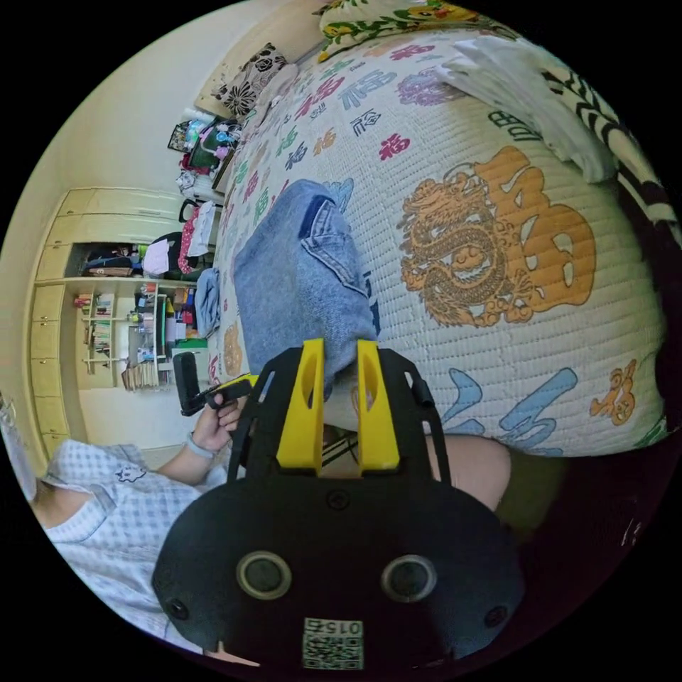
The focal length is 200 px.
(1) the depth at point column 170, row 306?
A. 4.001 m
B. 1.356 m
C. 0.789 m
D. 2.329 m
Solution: D.
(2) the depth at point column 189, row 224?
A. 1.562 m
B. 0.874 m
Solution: A.
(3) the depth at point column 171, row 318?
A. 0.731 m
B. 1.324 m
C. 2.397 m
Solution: C.
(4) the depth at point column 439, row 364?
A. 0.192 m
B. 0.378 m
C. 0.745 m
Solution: A.
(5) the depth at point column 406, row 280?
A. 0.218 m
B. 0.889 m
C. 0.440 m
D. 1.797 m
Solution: A.
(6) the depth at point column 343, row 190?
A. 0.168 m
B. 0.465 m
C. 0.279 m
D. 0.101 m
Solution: C.
